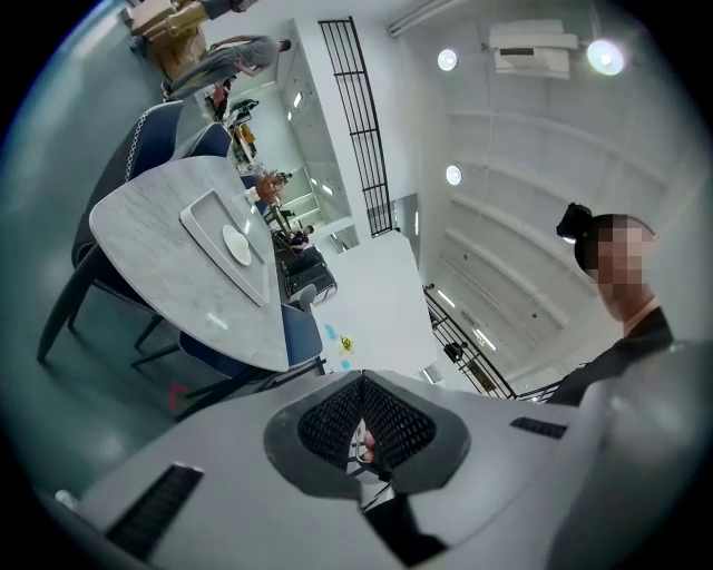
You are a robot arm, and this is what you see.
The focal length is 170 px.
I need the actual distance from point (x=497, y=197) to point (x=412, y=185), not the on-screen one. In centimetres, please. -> 239.5 centimetres.
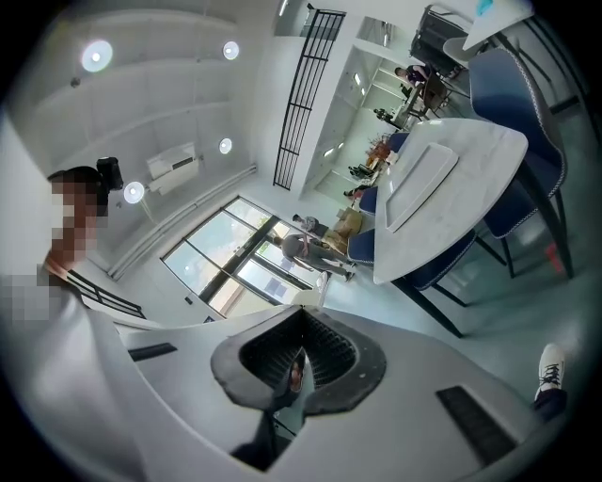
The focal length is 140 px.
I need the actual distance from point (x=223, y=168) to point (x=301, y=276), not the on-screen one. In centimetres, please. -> 472.7 centimetres.
